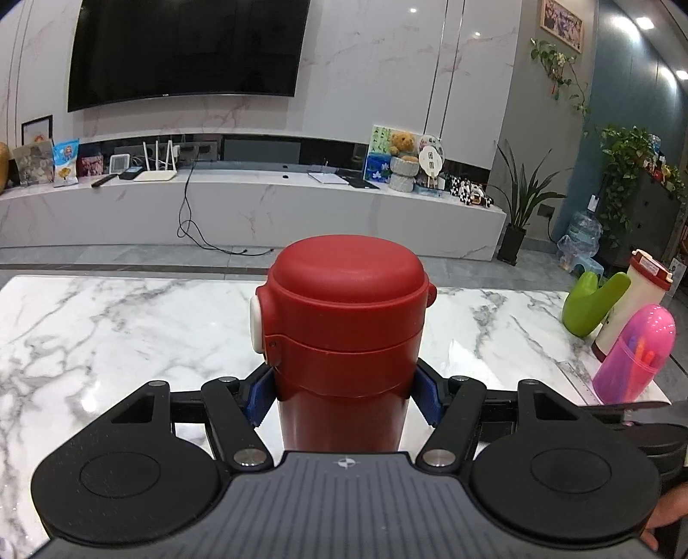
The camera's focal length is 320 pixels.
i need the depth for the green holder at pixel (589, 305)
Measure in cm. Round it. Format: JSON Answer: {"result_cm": 41}
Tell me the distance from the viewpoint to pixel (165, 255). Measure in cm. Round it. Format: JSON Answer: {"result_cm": 125}
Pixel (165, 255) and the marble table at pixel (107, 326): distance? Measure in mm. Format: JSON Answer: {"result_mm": 1070}
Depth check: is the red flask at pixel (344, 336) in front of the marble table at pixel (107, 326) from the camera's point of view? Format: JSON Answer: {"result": true}
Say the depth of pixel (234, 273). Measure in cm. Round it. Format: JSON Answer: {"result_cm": 122}
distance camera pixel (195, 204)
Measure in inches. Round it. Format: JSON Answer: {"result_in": 49}
